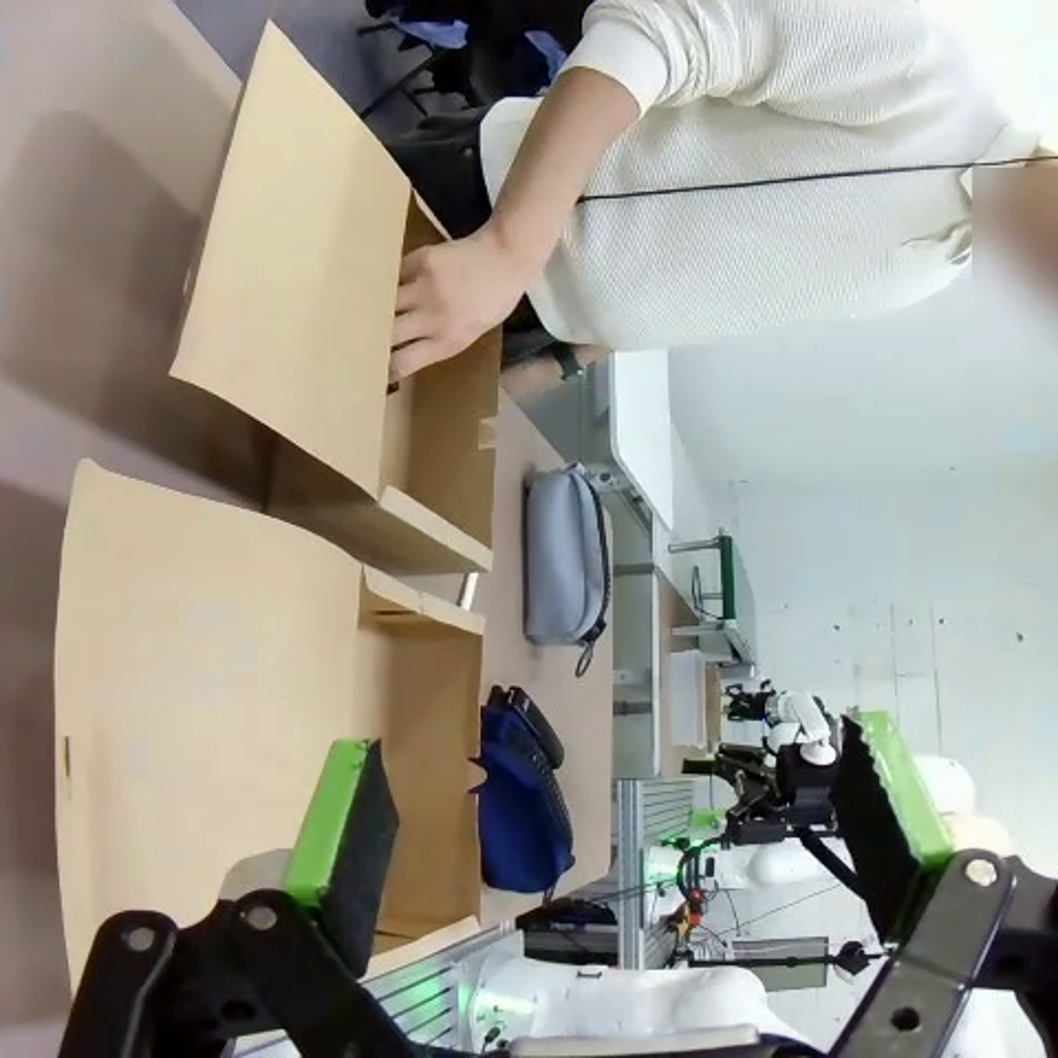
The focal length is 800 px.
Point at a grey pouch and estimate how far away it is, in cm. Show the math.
Pixel: (567, 549)
Opposite edges: (568, 468), (568, 644)
Size in the image = 644 − 468 = 176 px
Actual size ≈ 21.6 cm
Depth = focal length × actual size ÷ size in the image = 800 × 21.6 ÷ 176 = 98.2 cm
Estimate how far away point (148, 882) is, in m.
0.26
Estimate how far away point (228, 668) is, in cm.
33.2
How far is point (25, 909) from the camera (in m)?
0.28
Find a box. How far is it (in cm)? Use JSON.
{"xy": [294, 164], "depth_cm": 37.1}
